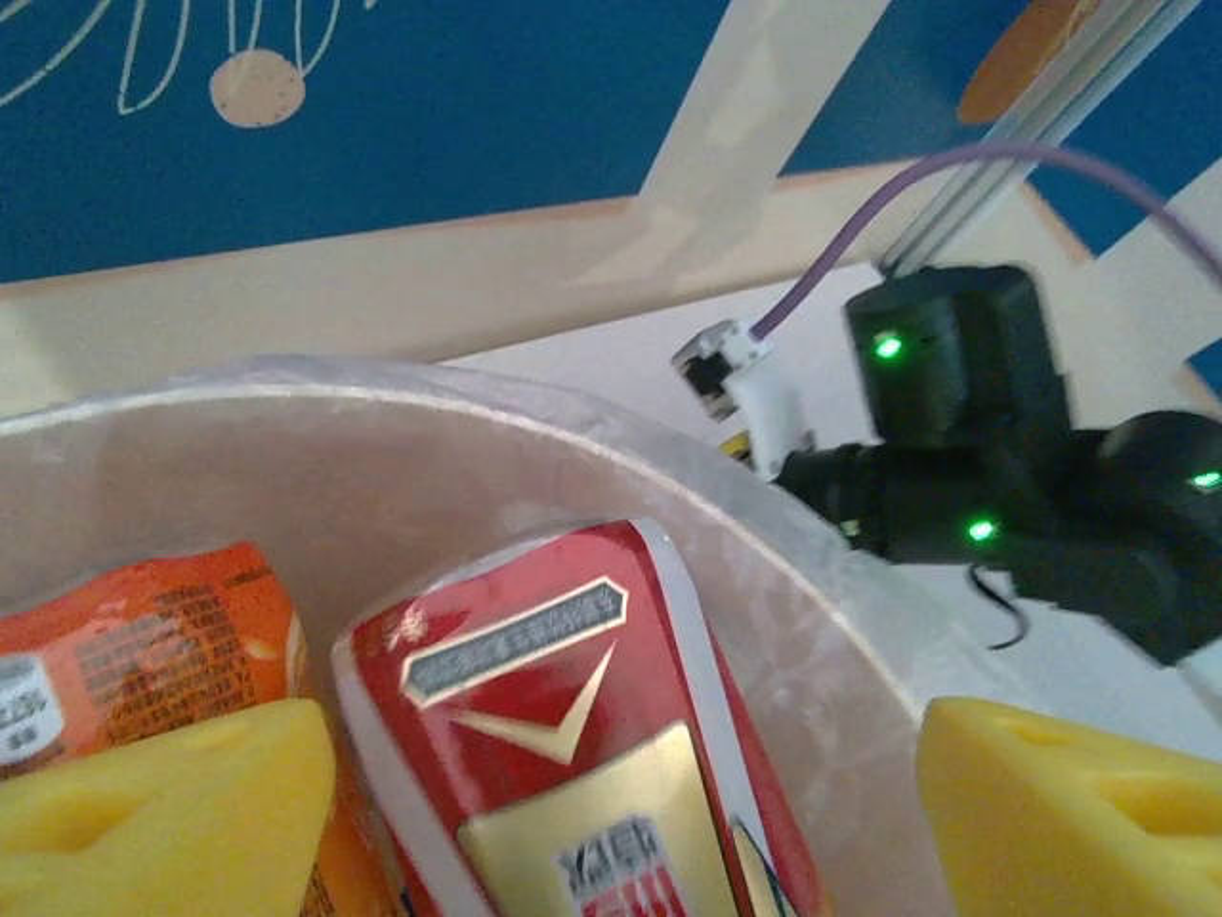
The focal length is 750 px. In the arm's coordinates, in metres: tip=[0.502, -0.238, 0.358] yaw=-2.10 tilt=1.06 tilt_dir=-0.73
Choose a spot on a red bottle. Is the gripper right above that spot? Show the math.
Red bottle: pixel (575, 767)
Going straight down, the gripper lands at: (569, 773)
Error right in the picture: about 0.001 m
Error up in the picture: about 0.001 m
Picture right, in the arm's axes = (cos(yaw), sin(yaw)) = (cos(-2.10), sin(-2.10)) = (-0.505, -0.863)
Picture up, in the arm's axes = (-sin(yaw), cos(yaw)) = (0.863, -0.505)
Move = error right * picture right + error up * picture up = 0.001 * (-0.505, -0.863) + 0.001 * (0.863, -0.505) = (0.000, -0.001) m
New position = tip + move = (0.502, -0.238) + (0.000, -0.001) = (0.502, -0.239) m
Distance to move = sqrt(0.000^2 + (-0.001)^2) = 0.001 m
Lined up (within 0.02 m)? 0.001 < 0.02, so yes
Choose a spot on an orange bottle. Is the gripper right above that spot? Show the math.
Orange bottle: pixel (144, 640)
Going straight down, the gripper lands at: (569, 773)
Error right in the picture: about -0.066 m
Error up in the picture: about 0.018 m
Picture right, in the arm's axes = (cos(yaw), sin(yaw)) = (cos(-2.10), sin(-2.10)) = (-0.505, -0.863)
Picture up, in the arm's axes = (-sin(yaw), cos(yaw)) = (0.863, -0.505)
Move = error right * picture right + error up * picture up = -0.066 * (-0.505, -0.863) + 0.018 * (0.863, -0.505) = (0.049, 0.048) m
New position = tip + move = (0.502, -0.238) + (0.049, 0.048) = (0.551, -0.190) m
Distance to move = sqrt(0.049^2 + 0.048^2) = 0.069 m
Lined up (within 0.02 m)? 0.069 >= 0.02, so no
